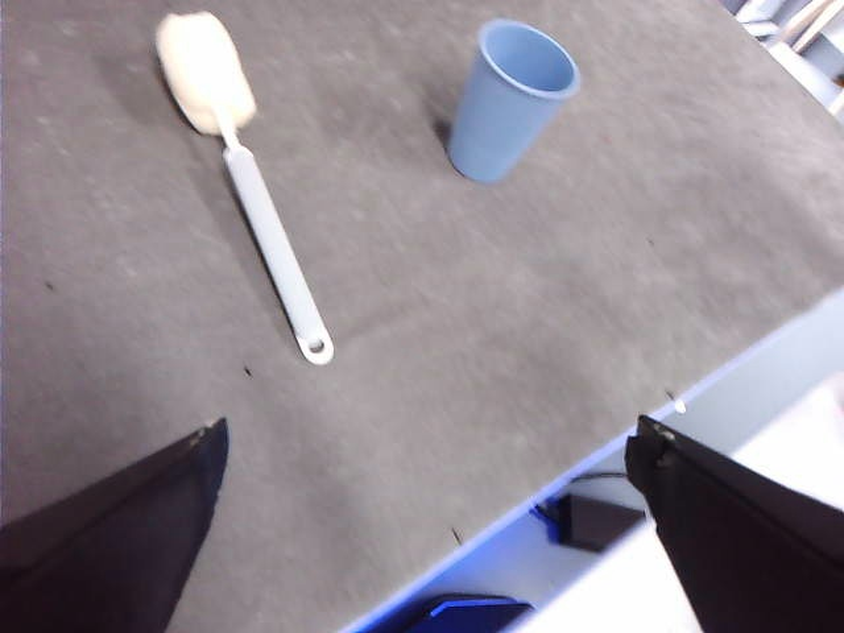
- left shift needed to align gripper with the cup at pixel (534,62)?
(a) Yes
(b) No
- b
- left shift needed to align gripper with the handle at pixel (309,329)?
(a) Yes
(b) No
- a
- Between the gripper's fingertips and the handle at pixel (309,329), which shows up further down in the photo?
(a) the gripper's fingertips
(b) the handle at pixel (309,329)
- a
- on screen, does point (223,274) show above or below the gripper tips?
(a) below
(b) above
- b
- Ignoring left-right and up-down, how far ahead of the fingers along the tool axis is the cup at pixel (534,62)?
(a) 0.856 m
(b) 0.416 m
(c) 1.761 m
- b
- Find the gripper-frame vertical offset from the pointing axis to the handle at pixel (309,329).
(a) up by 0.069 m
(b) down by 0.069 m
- b
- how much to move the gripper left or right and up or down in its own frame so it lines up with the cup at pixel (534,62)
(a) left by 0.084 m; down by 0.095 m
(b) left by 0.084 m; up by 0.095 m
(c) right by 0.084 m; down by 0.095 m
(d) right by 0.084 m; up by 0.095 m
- d
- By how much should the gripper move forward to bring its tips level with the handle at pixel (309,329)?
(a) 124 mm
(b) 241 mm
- b
